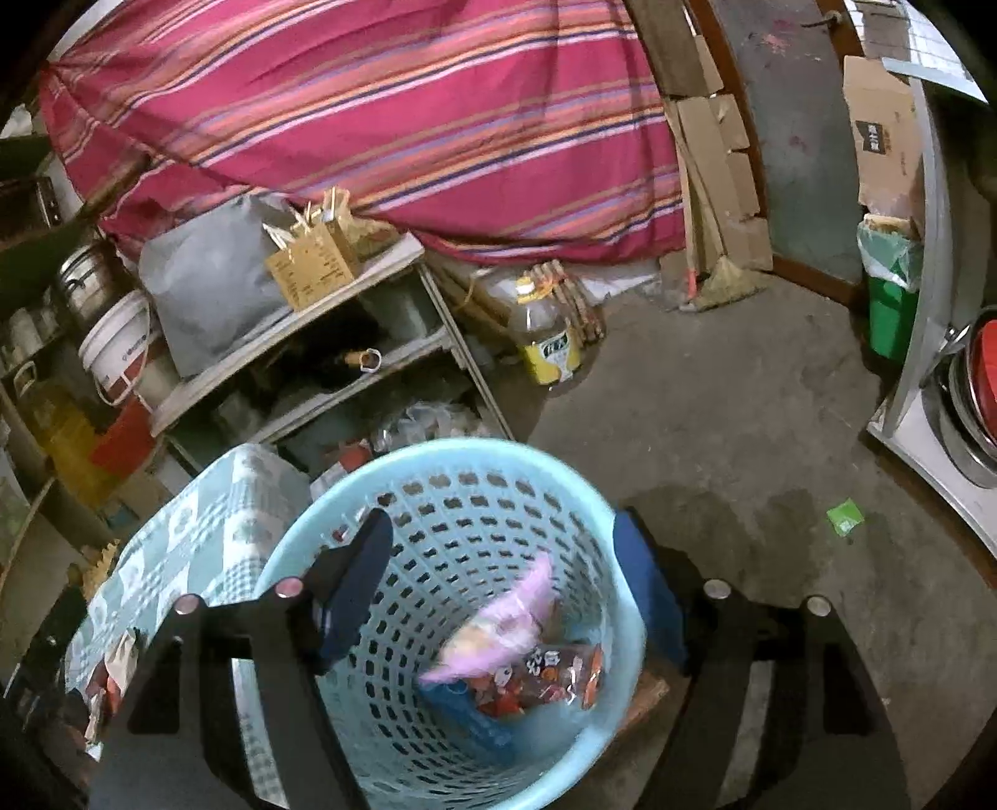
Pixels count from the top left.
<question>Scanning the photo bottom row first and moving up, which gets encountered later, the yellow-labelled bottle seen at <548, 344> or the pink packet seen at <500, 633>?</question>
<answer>the yellow-labelled bottle</answer>
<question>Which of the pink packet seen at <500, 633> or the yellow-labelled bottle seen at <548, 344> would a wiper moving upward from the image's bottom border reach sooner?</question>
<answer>the pink packet</answer>
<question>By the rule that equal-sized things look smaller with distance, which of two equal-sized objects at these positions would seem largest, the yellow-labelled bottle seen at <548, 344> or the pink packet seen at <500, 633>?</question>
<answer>the pink packet</answer>
